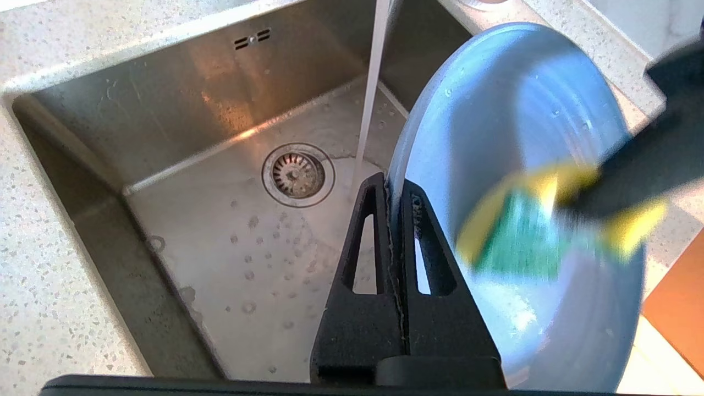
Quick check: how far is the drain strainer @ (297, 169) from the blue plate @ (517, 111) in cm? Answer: ~43.9cm
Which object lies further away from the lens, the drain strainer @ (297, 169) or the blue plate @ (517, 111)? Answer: the drain strainer
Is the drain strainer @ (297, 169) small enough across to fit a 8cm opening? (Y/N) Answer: N
